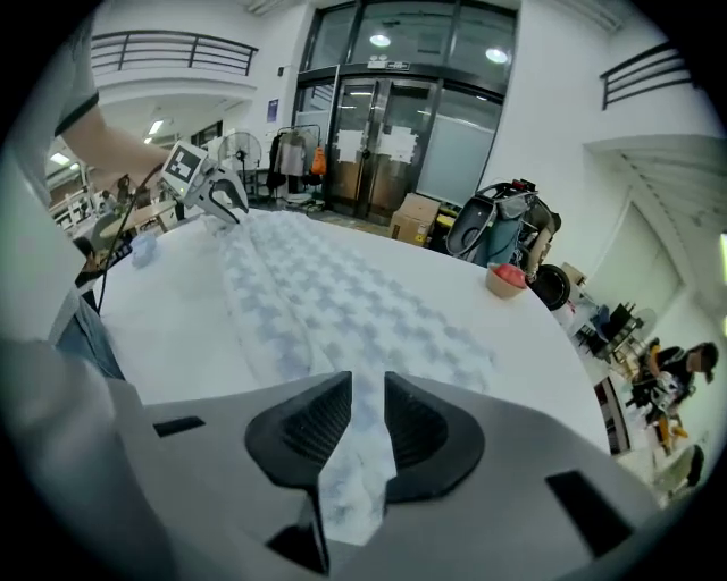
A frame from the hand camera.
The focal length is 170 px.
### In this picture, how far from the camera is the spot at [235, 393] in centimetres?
13.0cm

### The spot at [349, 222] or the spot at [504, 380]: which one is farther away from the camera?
the spot at [349, 222]

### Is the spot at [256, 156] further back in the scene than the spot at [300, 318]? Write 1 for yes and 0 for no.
1

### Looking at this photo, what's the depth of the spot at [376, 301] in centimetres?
26.3cm

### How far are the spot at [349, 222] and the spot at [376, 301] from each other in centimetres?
289.8cm

